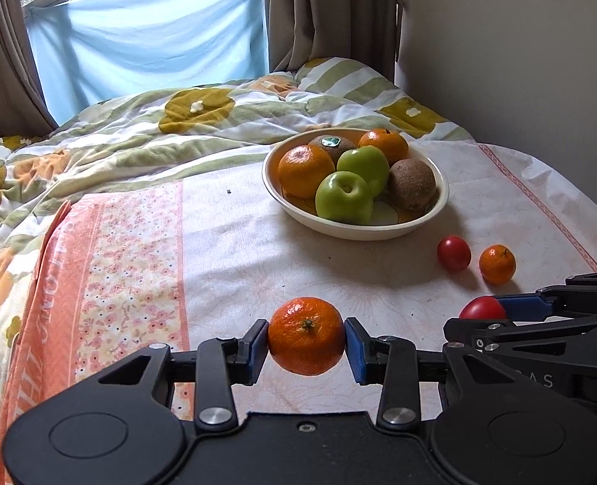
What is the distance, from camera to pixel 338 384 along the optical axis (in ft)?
0.647

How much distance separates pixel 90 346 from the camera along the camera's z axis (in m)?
0.211

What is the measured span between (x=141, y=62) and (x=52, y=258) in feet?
4.403

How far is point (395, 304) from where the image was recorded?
24.1 cm

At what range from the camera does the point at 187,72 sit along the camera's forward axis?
1280mm

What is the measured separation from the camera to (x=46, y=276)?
25.1 cm

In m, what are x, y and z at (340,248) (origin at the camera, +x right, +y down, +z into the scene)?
(0.039, 0.005, 0.286)

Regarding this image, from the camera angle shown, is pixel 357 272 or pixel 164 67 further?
pixel 164 67

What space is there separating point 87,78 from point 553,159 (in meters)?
1.922

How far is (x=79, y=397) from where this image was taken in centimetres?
5.6

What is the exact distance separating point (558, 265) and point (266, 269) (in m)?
0.326

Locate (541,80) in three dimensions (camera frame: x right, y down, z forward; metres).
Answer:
(0.721, -0.501, 0.625)

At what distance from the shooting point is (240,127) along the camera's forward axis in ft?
2.697

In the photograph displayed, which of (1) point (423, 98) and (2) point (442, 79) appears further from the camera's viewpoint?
(1) point (423, 98)

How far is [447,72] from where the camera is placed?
1014 mm

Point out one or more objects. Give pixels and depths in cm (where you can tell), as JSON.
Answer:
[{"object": "pink floral band", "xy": [116, 267]}, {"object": "wall", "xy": [521, 49], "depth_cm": 64.6}, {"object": "mandarin", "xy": [306, 336], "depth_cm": 12.9}]

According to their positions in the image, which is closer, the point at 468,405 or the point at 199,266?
the point at 468,405

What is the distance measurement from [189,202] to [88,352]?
198 mm
